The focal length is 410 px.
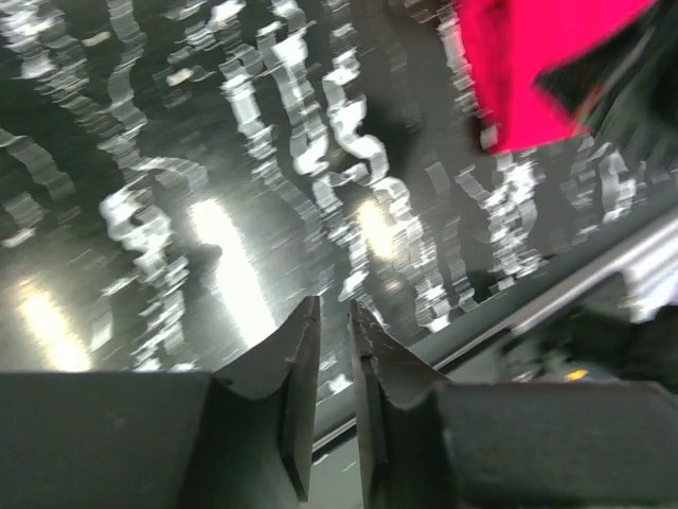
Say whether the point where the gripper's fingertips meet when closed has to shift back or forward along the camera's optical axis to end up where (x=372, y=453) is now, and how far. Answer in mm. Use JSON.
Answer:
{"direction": "back", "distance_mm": 87}

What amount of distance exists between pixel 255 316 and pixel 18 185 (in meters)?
0.16

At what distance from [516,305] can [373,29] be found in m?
0.28

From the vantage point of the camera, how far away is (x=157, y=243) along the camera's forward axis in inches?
10.57

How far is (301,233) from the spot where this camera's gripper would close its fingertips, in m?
0.17

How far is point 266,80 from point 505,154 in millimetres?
227

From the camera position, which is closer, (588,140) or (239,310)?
(239,310)

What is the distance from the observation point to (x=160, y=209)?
0.876ft

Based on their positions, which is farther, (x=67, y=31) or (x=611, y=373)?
(x=611, y=373)

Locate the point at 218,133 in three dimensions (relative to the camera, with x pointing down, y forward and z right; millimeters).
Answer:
(-84, 277, -82)

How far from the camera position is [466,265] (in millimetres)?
374

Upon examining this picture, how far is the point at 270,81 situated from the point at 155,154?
94 mm

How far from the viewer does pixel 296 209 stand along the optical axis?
30.4cm

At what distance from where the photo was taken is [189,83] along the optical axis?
267 mm

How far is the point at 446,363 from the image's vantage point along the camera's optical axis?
376 millimetres

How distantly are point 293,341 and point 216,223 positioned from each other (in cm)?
20.1

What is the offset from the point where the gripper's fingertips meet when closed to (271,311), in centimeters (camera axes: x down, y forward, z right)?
(1.9, 15.5, -4.9)

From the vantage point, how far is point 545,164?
403mm

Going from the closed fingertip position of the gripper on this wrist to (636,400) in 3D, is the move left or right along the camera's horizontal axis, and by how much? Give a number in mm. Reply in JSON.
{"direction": "right", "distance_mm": 26}

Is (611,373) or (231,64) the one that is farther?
(611,373)

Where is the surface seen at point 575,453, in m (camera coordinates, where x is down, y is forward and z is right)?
(0.015, 0.031, 0.018)

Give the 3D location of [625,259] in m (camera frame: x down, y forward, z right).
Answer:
(0.001, 0.468, 0.326)

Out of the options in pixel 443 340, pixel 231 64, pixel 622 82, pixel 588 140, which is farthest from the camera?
pixel 588 140

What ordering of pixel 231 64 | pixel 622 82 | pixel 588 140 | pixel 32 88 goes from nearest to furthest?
pixel 622 82, pixel 32 88, pixel 231 64, pixel 588 140

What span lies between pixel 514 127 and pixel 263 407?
37.3 cm

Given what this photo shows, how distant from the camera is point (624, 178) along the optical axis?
0.45 meters

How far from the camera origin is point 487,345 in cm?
39.1
